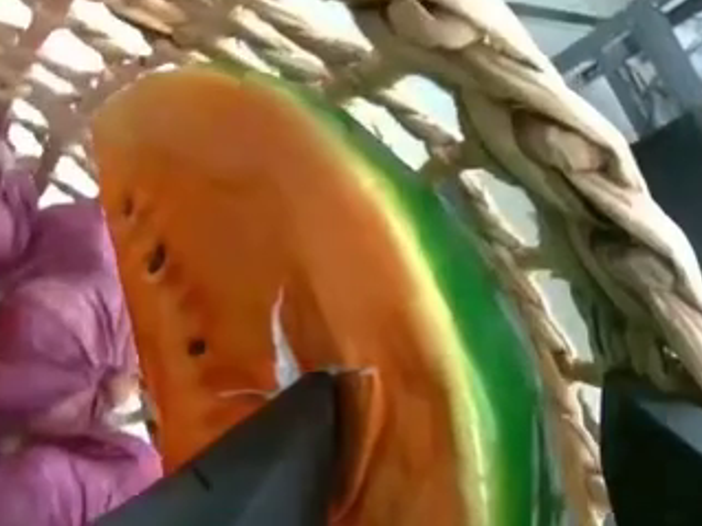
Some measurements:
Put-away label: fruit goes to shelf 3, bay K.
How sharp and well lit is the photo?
It is brightly lit but rather soft and a bit blurry.
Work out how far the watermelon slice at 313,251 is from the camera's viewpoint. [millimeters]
107
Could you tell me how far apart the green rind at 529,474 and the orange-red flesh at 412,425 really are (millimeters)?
19
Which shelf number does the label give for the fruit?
The label gives shelf 3.
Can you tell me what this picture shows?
A close-up of an orange-red watermelon slice with a green rind in a woven basket, next to something purple, with dark gripper tips at the edge of the view.
